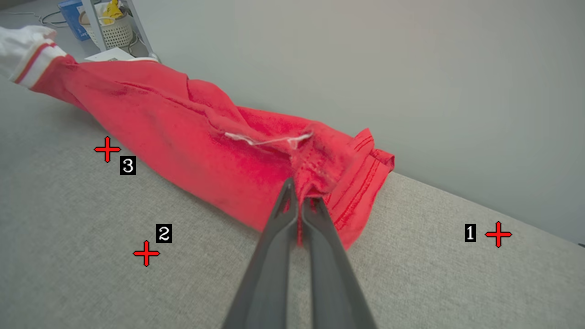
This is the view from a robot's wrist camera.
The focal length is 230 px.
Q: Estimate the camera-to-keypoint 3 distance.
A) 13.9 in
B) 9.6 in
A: B
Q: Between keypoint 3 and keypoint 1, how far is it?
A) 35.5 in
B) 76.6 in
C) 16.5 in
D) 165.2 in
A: C
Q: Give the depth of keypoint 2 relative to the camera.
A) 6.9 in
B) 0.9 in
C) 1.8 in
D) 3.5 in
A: A
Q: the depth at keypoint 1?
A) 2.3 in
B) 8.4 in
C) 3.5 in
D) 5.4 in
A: B
